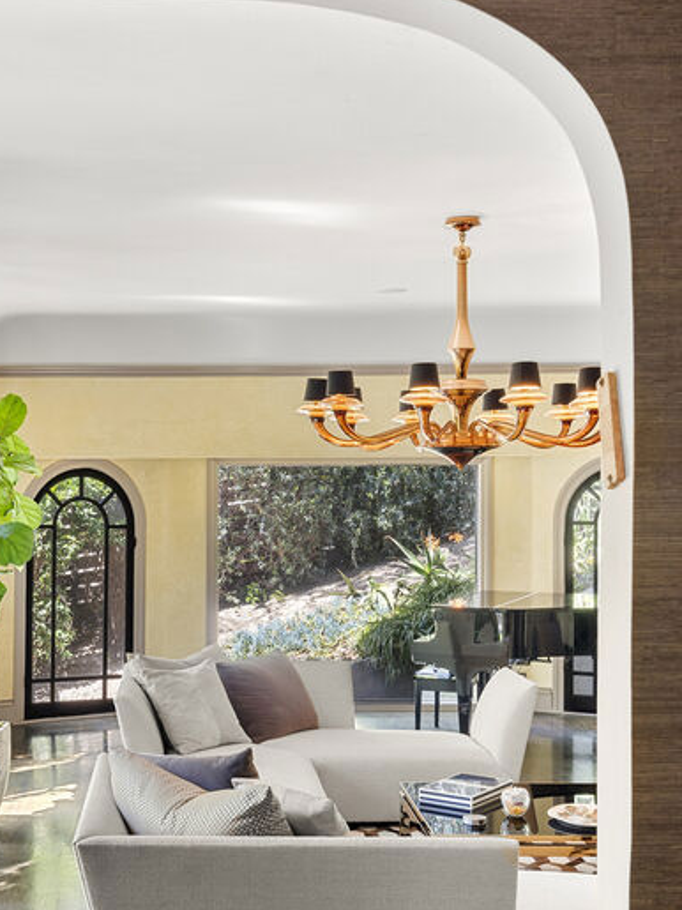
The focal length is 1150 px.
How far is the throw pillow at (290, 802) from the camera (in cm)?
322.3
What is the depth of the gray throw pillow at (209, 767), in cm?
361.3
